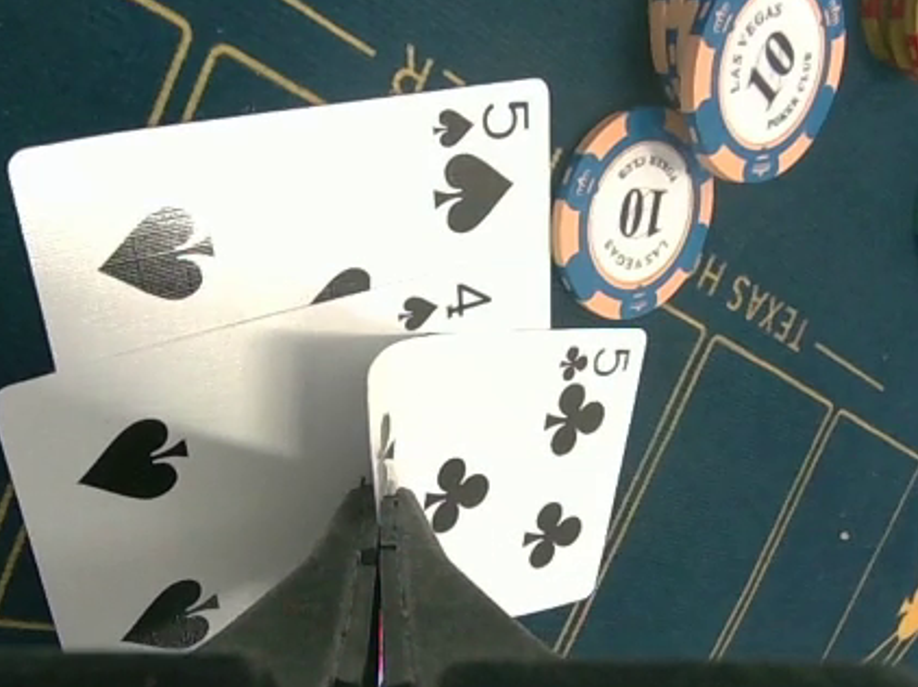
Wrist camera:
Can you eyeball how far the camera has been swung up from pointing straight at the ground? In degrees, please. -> 39
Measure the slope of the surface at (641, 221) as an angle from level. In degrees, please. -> 1
